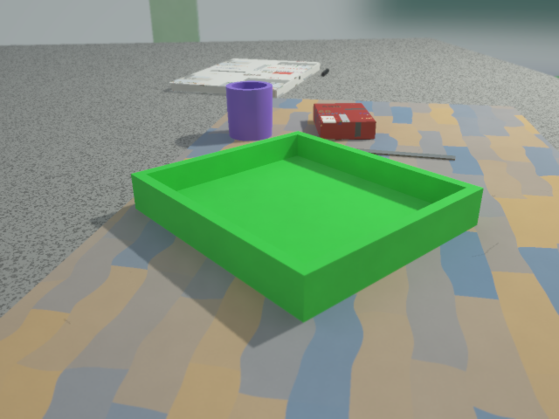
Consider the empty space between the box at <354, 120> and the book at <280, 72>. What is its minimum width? about 97 millimeters
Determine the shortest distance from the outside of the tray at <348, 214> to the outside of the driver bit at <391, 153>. about 36 millimeters
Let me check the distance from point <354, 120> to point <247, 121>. about 81 millimeters
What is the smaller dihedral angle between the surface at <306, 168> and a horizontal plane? about 0°
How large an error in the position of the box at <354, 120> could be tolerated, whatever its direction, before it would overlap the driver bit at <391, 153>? about 26 millimeters
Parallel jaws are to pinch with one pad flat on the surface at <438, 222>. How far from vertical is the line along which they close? about 90°
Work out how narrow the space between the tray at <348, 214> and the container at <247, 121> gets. about 52 millimeters
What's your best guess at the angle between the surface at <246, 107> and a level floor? about 89°
